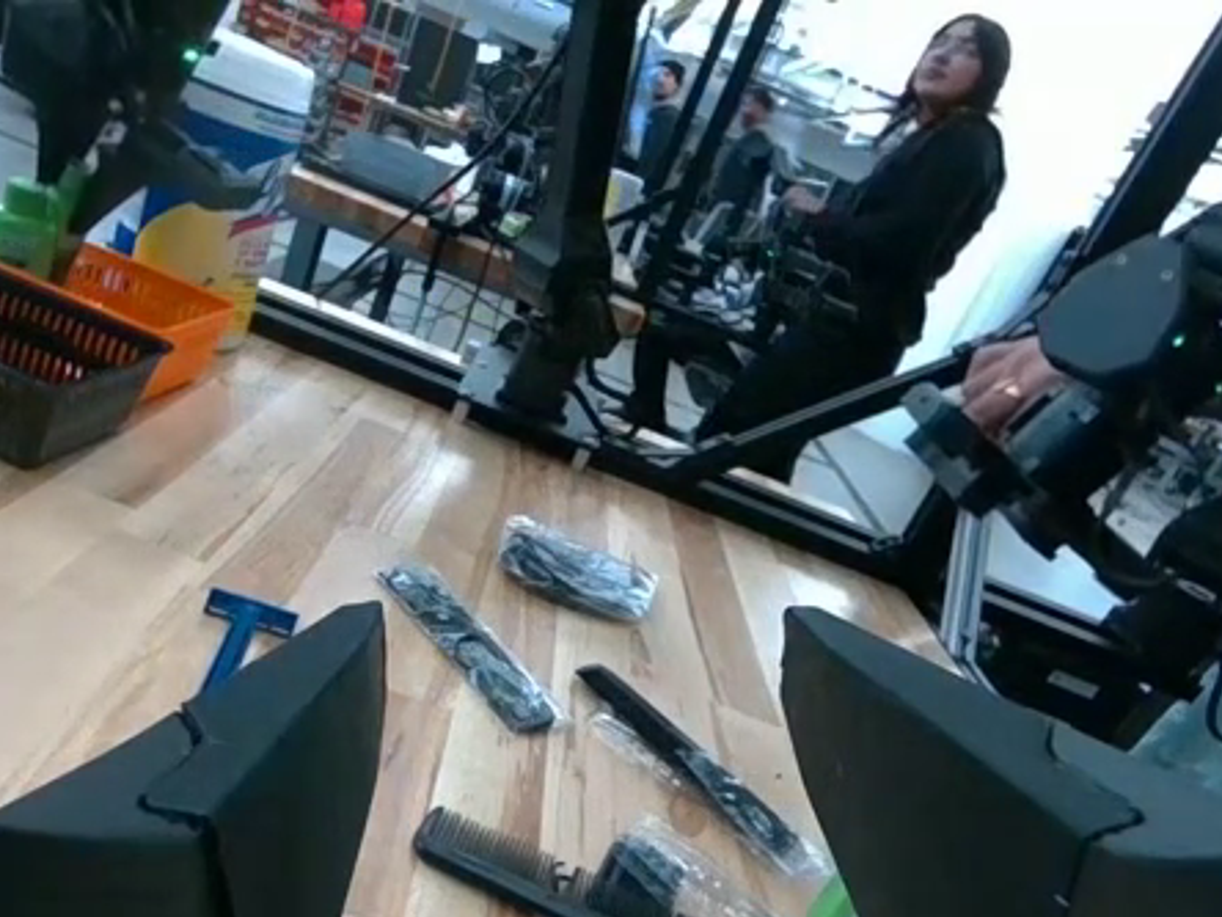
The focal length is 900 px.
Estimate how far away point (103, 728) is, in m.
0.311
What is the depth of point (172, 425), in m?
0.541
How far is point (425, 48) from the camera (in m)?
2.953
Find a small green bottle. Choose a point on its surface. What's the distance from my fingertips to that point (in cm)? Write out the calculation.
Where the fingertips would meet: at (585, 661), depth: about 11.0 cm
Small green bottle: at (23, 218), depth: about 51.8 cm
Ahead = object depth - fingertip depth = 51.8 - 11.0 = 40.8 cm
Right of the fingertips: about -29.1 cm
Down from the fingertips: about -18.6 cm
Total distance = sqrt(ahead^2 + right^2 + down^2) = sqrt(40.8^2 + (-29.1)^2 + (-18.6)^2) = 53.5 cm
